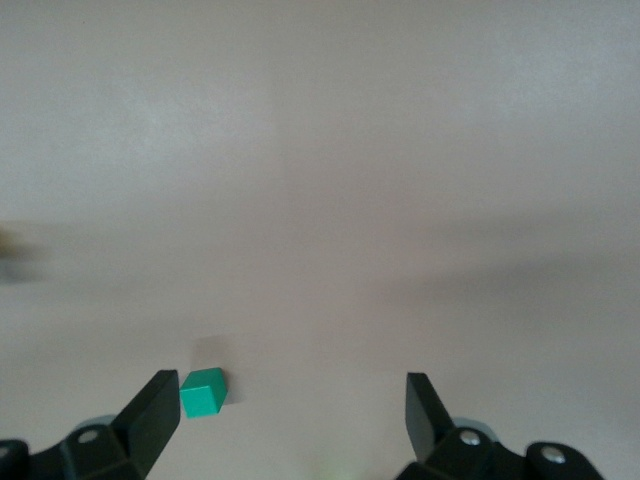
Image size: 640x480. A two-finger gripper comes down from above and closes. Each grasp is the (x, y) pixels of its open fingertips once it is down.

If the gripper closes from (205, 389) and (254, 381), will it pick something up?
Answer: No

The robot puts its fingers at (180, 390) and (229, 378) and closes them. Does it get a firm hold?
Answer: Yes

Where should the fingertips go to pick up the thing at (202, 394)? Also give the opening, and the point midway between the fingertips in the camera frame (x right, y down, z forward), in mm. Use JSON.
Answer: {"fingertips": [[180, 377], [231, 394]], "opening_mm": 80, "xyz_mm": [-176, 218, 581]}

